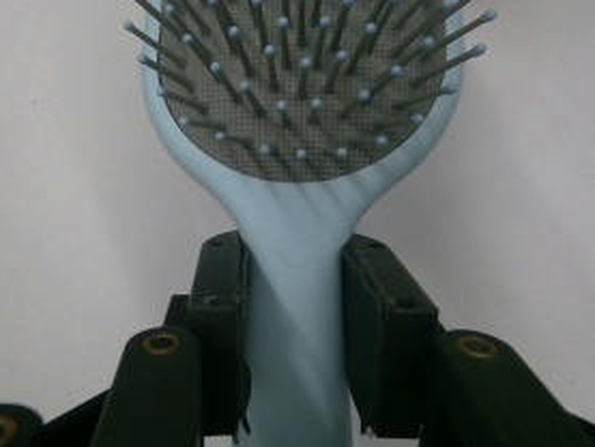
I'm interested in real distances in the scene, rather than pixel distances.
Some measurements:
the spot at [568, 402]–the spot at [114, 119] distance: 198 millimeters
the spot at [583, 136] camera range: 204 millimeters
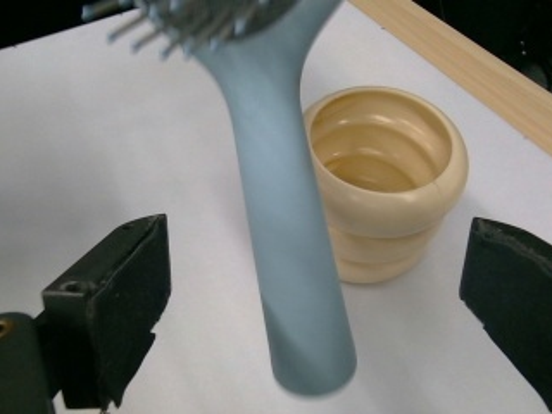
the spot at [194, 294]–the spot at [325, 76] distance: 257 millimeters
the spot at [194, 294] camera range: 266 millimeters
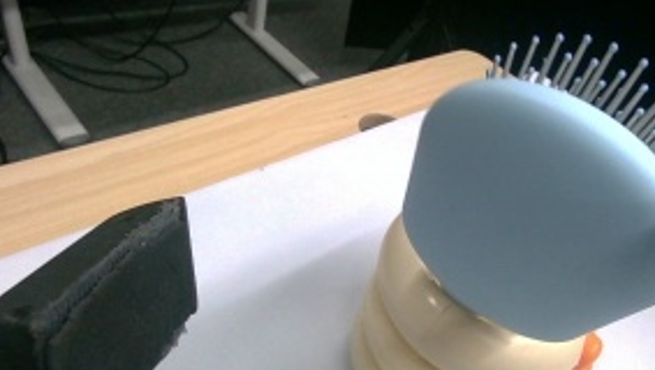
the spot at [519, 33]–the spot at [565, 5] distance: 172 millimeters
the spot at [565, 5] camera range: 1266 millimeters
